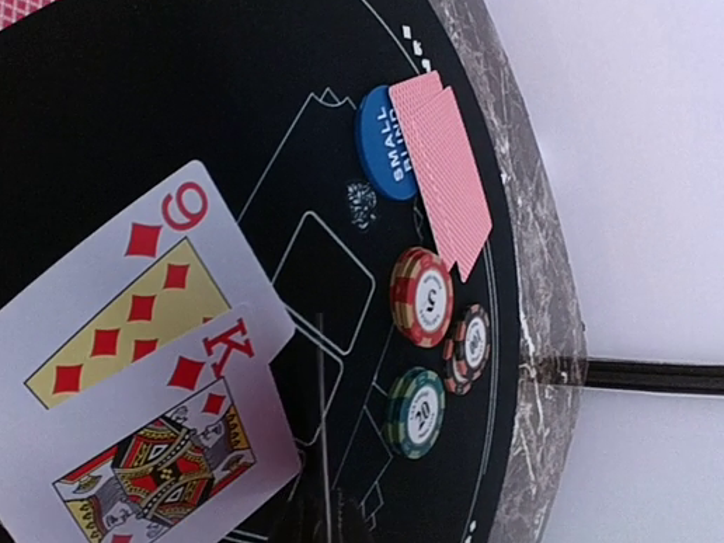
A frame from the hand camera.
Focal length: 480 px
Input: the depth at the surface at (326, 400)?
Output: 16.4 cm
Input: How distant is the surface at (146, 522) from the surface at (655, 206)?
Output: 48.1 cm
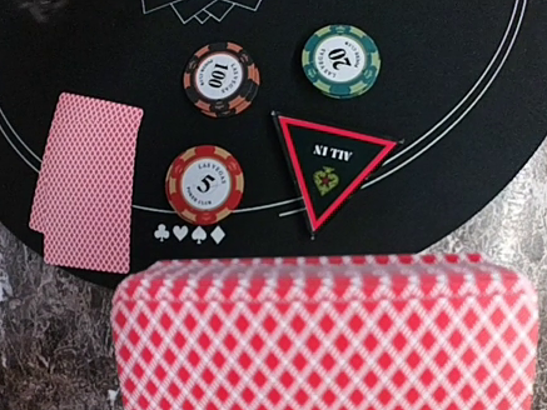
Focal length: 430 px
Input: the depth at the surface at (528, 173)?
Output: 21.1 cm
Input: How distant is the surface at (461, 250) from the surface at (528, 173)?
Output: 6.0 cm
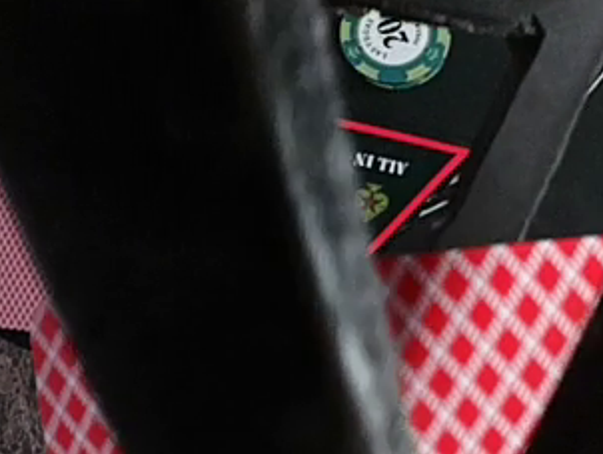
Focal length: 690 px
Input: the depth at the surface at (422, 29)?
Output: 24.6 cm
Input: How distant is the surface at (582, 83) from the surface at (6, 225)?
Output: 24.8 cm
